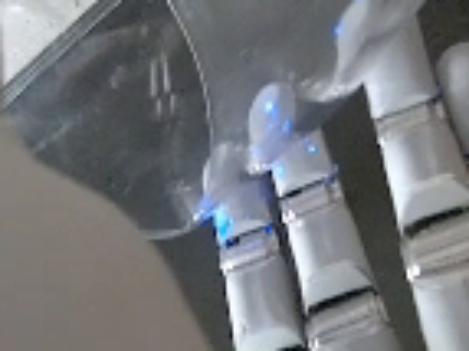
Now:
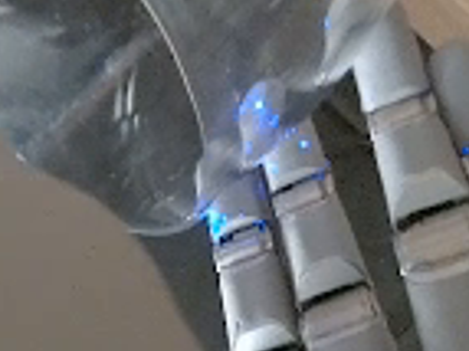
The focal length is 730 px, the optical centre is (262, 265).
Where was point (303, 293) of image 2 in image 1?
moved
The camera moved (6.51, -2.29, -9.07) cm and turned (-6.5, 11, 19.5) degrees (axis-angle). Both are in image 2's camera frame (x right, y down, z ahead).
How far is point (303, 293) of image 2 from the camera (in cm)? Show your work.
In image 1: it moved, so can't triangulate
Estimated depth ≈ 14.6 cm
